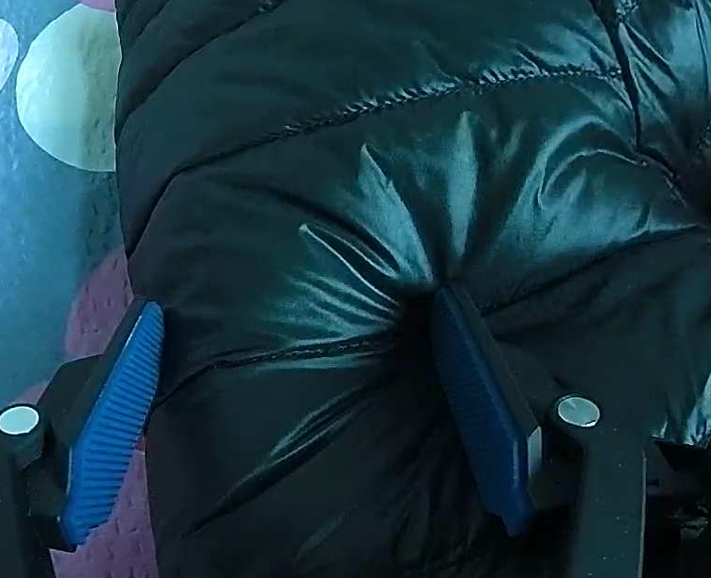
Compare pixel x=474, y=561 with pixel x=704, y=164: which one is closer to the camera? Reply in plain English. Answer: Pixel x=474, y=561 is closer to the camera.
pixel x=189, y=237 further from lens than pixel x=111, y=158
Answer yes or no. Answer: no
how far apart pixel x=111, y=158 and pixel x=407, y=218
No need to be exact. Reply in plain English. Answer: About 14 cm.
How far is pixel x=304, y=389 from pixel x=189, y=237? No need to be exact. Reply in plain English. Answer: The distance is about 4 cm.
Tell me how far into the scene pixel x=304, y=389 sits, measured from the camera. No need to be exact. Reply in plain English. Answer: Estimated at 11 cm.
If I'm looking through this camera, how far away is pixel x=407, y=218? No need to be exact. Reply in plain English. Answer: It's about 11 cm away.
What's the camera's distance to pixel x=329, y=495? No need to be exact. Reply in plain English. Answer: Around 10 cm.
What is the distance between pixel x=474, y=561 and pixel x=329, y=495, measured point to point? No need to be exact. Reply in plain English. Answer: Around 3 cm.
